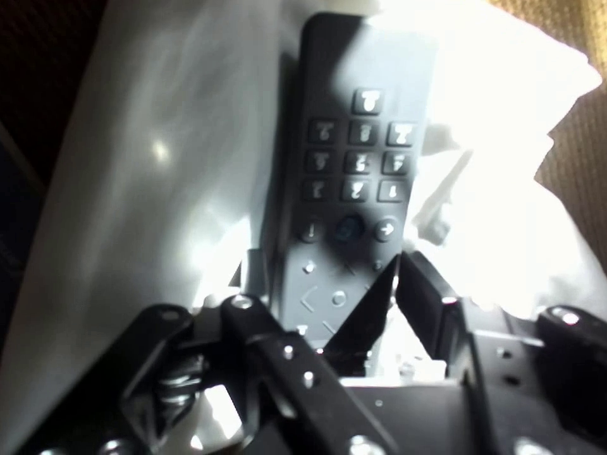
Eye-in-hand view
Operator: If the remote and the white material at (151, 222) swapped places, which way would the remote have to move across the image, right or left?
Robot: left
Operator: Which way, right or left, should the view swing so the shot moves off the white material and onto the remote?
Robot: right
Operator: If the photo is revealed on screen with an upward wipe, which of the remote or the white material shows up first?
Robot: the white material
